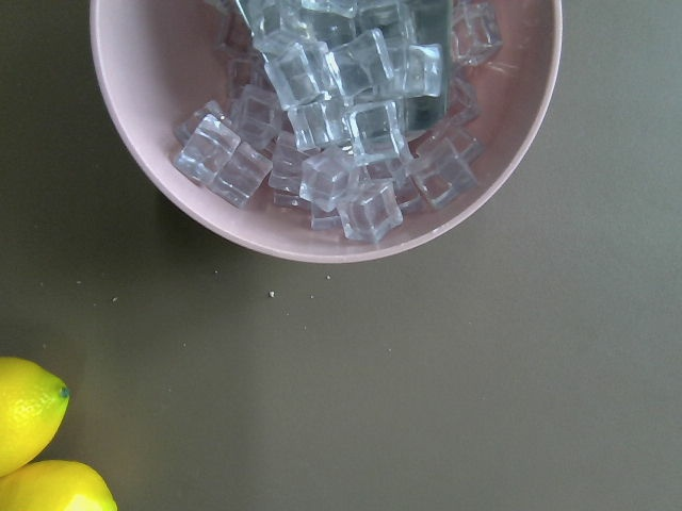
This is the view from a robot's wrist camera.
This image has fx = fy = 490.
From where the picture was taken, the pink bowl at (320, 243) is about 241 mm away.
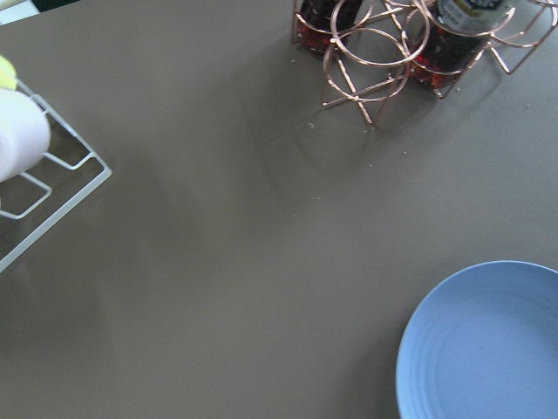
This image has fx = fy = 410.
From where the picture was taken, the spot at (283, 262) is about 413 mm away.
